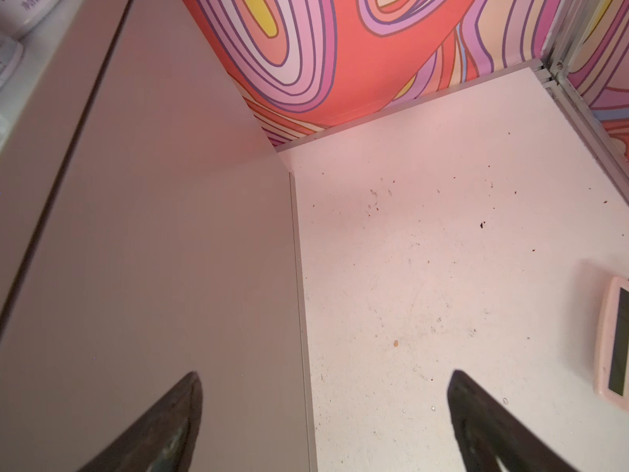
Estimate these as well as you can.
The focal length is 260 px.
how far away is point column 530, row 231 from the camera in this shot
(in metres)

0.350 metres.

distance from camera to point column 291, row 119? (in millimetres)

553 millimetres.

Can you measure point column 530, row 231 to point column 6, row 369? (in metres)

0.478 metres.

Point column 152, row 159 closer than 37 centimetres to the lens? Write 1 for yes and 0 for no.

1

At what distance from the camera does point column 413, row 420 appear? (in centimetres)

31.3 centimetres.

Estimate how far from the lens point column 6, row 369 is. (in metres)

0.096 metres.

